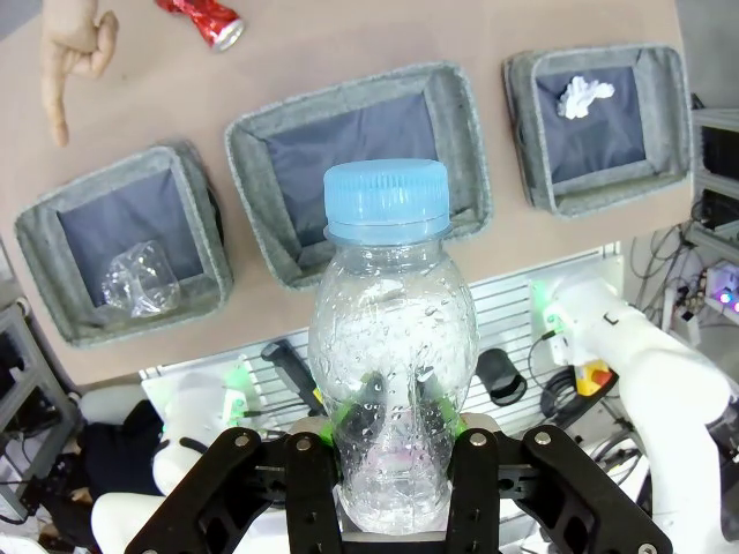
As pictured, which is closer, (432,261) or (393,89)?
(432,261)

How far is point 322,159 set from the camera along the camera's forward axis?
1.713ft

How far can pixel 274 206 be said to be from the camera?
52.8 cm

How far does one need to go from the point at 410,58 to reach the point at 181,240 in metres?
0.392

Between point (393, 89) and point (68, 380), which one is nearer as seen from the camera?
point (393, 89)

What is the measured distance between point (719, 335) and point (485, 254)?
8.263 ft

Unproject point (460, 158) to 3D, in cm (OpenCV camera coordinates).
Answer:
(11.3, -16.4, 53.0)

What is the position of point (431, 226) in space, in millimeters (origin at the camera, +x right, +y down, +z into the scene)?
(13, -13, 98)

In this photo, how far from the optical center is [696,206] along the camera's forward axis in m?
1.472

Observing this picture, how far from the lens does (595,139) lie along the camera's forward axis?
550mm

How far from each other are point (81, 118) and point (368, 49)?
408 mm

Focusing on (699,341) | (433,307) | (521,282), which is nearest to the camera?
(433,307)

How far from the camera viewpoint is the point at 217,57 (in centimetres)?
45.6

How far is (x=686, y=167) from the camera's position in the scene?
20.44 inches

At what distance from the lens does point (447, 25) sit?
47.5 cm

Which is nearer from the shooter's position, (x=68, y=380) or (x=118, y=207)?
(x=118, y=207)

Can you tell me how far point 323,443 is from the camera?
11.0cm

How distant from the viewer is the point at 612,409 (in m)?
0.951

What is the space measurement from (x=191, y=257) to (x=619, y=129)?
26.45 inches

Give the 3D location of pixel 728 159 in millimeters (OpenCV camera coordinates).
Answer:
(1593, -556, 1340)

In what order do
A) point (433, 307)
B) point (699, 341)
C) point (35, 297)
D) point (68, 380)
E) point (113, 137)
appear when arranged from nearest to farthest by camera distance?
point (433, 307), point (113, 137), point (35, 297), point (68, 380), point (699, 341)

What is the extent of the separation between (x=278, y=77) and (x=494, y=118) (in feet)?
0.961

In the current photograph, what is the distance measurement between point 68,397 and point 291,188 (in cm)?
175.0
